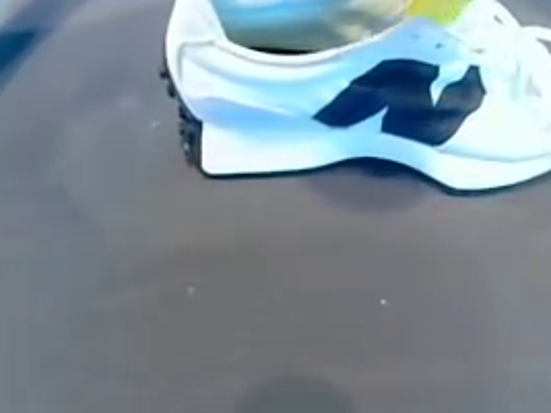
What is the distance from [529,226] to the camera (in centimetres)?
25.4

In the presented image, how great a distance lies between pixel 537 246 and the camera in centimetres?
24.7

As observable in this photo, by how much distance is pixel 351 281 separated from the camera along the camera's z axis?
241 mm

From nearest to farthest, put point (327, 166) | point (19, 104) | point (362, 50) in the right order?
point (362, 50) < point (327, 166) < point (19, 104)

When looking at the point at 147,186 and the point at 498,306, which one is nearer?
the point at 498,306

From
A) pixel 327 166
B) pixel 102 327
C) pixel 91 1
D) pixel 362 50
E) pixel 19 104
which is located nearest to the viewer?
pixel 362 50

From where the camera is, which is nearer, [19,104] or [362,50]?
[362,50]

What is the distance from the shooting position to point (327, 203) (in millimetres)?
266

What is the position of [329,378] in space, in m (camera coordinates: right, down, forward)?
(0.029, 0.090, 0.215)

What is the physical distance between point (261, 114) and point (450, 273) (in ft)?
0.467

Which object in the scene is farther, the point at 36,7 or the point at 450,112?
the point at 36,7

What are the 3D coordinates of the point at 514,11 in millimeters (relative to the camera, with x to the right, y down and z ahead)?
(235, -223, 374)

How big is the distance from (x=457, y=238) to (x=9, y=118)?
14.52 inches

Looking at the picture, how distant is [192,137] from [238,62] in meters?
0.085

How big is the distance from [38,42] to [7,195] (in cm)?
19.4

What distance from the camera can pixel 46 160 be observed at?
0.302 meters

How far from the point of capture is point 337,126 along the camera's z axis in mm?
246

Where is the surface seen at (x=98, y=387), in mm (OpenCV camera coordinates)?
(-104, 98, 219)

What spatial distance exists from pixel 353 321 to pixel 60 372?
17.7 centimetres

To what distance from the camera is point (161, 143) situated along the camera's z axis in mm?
297

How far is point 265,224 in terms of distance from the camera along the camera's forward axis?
0.857 feet

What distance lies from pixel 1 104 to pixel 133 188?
0.197 m

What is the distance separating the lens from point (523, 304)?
0.751 ft
